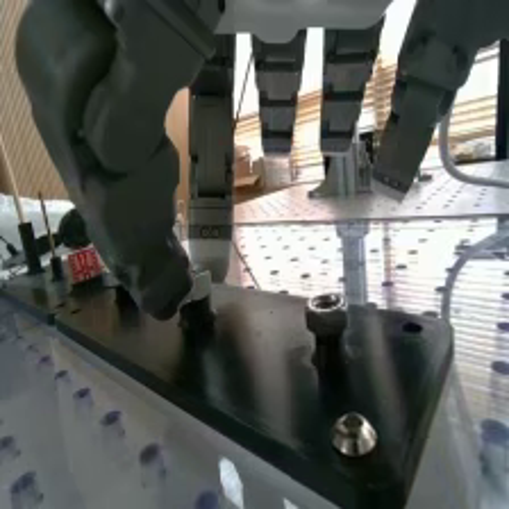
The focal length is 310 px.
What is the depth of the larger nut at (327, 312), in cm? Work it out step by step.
Physical size ≈ 1.2 cm
Edge pixels: (327, 294), (327, 335)
Size in the image = 335 - 294 = 41 px
Depth = focal length * physical size / size in the image = 310 * 1.2 / 41 = 9.1 cm
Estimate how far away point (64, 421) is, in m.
0.11
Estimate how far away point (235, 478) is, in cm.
7.5
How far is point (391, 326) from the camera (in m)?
0.11
